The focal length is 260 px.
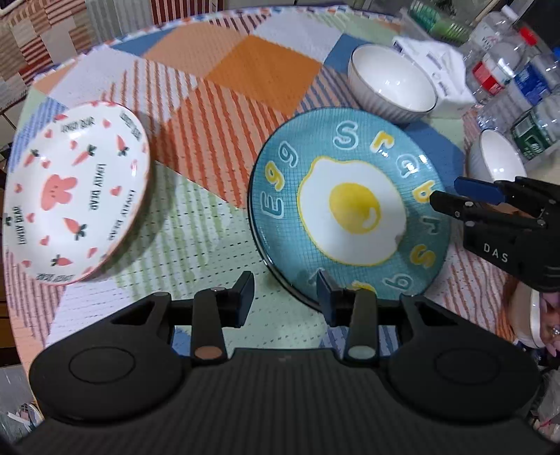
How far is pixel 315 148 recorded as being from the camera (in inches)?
9.84

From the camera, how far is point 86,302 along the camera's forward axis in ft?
0.62

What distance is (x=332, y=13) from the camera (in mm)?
387

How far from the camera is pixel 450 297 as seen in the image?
0.807 ft

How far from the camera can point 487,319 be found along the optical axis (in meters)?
0.24

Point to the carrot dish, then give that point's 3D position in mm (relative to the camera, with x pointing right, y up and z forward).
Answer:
(75,193), at (-216, 24, 209)

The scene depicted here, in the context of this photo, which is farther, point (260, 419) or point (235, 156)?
point (235, 156)

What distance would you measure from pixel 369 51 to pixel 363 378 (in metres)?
0.35

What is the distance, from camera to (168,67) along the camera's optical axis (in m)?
0.29

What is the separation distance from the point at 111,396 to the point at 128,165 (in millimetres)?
239

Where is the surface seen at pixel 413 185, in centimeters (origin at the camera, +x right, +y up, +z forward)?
(13.9, 3.3, 25.2)

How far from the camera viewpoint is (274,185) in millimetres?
226

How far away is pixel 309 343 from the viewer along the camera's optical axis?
213 millimetres

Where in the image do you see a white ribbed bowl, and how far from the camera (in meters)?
(394,82), 0.298 meters

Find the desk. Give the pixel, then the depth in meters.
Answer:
(217,70), 0.293 meters

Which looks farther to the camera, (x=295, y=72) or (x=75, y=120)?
(x=295, y=72)

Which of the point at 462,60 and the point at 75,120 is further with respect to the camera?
the point at 462,60

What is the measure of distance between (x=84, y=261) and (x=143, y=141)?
0.412 feet

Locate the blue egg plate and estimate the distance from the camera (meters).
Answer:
(350, 207), 0.248 meters

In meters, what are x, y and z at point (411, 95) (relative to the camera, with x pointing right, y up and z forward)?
(0.172, 0.161, 0.292)

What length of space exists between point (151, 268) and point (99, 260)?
0.164 feet
